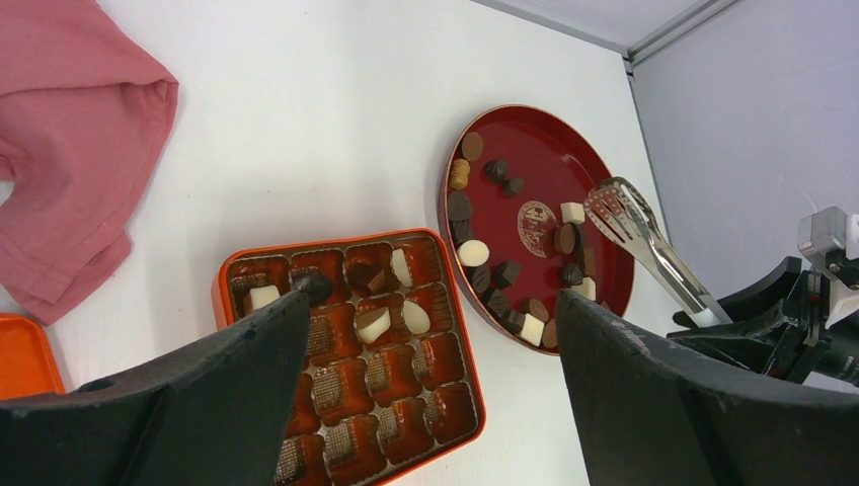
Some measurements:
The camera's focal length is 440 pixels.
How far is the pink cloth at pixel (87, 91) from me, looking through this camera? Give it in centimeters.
28.0

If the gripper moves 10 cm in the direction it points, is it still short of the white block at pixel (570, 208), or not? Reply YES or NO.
YES

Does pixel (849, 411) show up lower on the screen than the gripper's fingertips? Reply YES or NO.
YES

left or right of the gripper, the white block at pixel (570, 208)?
right

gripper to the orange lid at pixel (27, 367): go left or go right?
left

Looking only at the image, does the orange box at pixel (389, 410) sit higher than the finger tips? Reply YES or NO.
NO

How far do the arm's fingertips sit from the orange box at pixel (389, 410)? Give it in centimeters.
22.8

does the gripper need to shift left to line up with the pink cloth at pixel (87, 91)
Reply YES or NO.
YES

